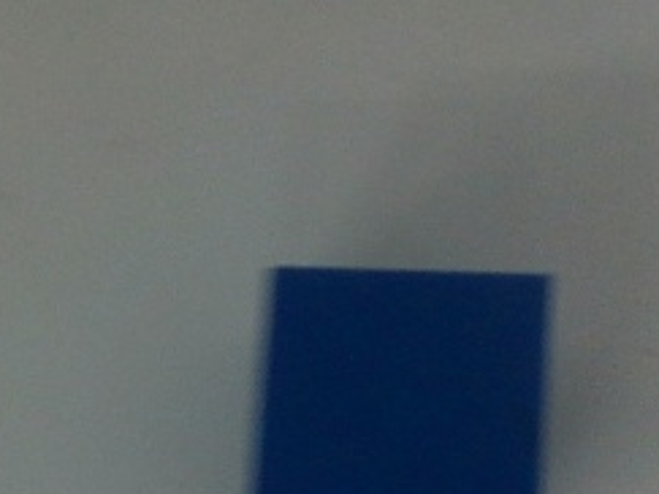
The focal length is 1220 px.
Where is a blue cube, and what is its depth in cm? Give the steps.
Pixel: (405, 354)
Edges: (261, 408), (540, 422)
Size in pixels = √((540 - 261)² + (422 - 408)²) = 279 px
True size ≈ 4.6 cm
Distance = focal length · true size / size in pixels = 1220 · 4.6 / 279 = 20.1 cm
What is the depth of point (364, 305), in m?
0.209
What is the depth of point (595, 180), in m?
0.261
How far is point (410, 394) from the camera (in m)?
0.205
